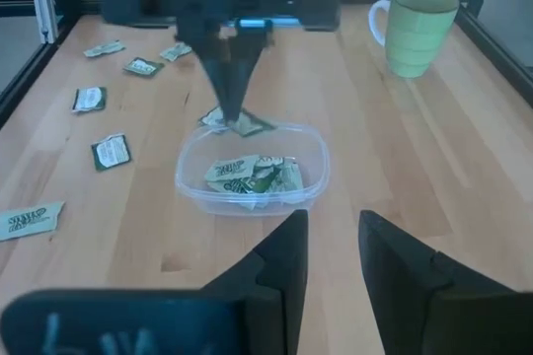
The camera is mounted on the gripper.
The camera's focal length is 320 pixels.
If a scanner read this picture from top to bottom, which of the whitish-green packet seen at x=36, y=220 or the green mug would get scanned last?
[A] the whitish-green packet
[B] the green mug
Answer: A
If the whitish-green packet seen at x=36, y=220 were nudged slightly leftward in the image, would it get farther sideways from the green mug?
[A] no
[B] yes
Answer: B
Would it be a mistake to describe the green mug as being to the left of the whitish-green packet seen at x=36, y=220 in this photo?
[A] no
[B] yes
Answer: B
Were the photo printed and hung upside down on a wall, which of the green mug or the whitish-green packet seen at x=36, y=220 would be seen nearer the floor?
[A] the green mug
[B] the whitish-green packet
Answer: A
